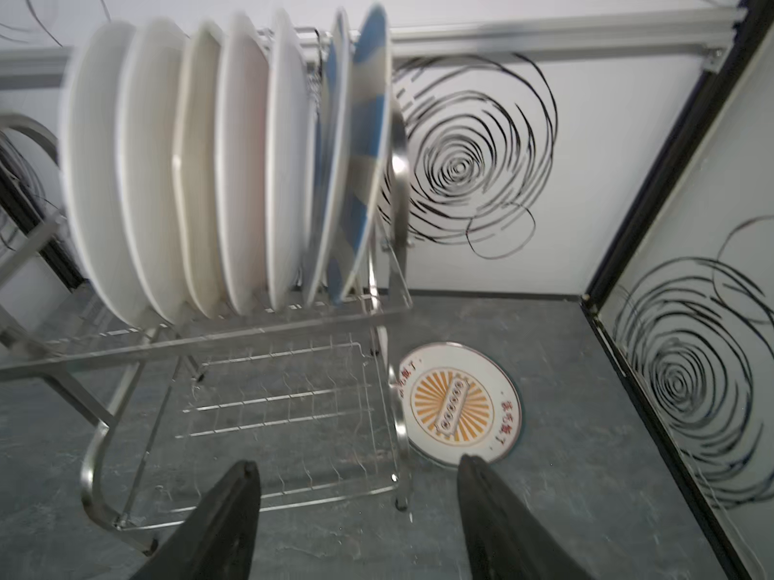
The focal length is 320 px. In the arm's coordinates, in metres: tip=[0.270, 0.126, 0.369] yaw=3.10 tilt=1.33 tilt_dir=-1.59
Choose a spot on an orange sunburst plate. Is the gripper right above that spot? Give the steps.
Orange sunburst plate: at (454, 404)
Going straight down, the gripper lands: below the picture
Error right in the picture ≈ 0.121 m
Error up in the picture ≈ 0.228 m
Picture right, in the arm's axes = (cos(yaw), sin(yaw)) = (cos(3.10), sin(3.10)) = (-0.999, 0.042)
Picture up, in the arm's axes = (-sin(yaw), cos(yaw)) = (-0.042, -0.999)
Move = error right · picture right + error up · picture up = 0.121 · (-0.999, 0.042) + 0.228 · (-0.042, -0.999) = (-0.130, -0.223) m
Target = tip + move = (0.270, 0.126) + (-0.130, -0.223) = (0.140, -0.097) m
Length of the move = √((-0.130)² + (-0.223)²) = 0.258 m
Lined up (within 0.02 m)? 0.258 ≥ 0.02, so no
